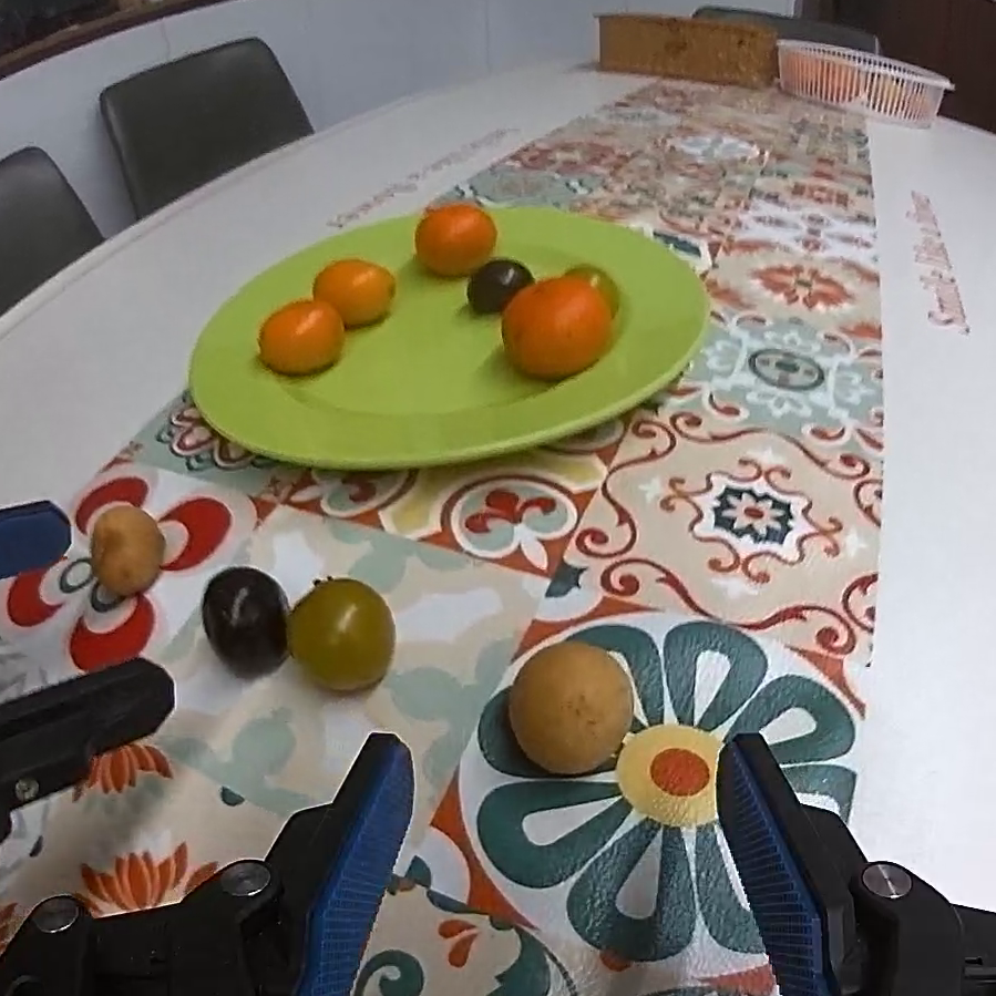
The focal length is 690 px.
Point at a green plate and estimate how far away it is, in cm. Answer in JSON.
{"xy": [422, 387], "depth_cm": 25.1}
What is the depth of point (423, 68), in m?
1.378
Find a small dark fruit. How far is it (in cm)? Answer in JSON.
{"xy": [244, 602], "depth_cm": 16.1}
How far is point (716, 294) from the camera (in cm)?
31.0
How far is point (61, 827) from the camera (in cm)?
13.8
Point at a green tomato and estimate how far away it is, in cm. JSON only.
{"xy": [342, 627], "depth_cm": 15.7}
